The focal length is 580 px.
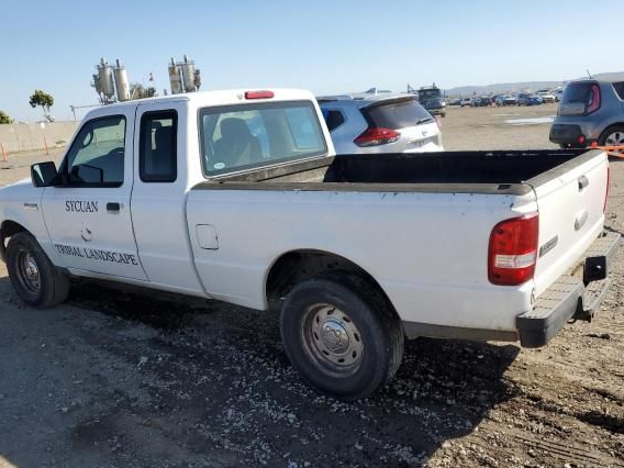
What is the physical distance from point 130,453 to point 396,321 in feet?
5.60

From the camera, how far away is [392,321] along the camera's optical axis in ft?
11.2

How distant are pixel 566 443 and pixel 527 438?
0.19 m

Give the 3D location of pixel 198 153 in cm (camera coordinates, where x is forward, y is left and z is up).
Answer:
(416, 82, 58)

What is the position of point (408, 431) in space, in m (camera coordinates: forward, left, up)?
(3.27, -0.54, -1.11)

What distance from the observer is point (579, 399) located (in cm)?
345

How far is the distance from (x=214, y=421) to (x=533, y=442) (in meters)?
1.82

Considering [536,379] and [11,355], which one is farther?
[11,355]

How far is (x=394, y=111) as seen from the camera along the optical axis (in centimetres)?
820

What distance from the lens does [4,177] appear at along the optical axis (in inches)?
747

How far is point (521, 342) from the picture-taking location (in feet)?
9.55

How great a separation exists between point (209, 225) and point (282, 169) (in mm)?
1103

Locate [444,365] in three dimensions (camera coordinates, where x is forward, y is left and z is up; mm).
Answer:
(3963, -904, -897)

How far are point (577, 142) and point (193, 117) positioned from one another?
33.2 feet

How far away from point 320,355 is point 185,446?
39.5 inches

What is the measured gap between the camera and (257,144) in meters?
4.73

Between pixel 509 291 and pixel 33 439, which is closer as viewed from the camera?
pixel 509 291

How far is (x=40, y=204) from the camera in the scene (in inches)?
209

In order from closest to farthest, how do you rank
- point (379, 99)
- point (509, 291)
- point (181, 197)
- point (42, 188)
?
point (509, 291) → point (181, 197) → point (42, 188) → point (379, 99)

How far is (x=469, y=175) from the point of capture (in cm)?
475

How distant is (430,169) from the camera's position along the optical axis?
16.3 feet

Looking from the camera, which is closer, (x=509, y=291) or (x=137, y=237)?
(x=509, y=291)

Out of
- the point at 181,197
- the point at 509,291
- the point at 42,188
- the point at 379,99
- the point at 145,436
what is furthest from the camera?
the point at 379,99
